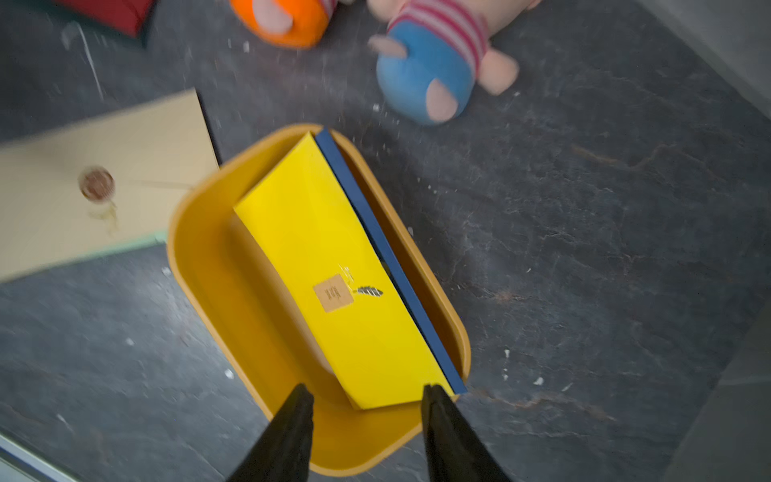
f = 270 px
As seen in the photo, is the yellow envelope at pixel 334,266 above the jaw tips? Yes.
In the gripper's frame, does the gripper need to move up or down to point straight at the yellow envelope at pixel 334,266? Down.
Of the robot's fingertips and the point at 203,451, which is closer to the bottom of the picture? The point at 203,451.
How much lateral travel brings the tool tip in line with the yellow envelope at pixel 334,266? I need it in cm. Left 3.2 cm.
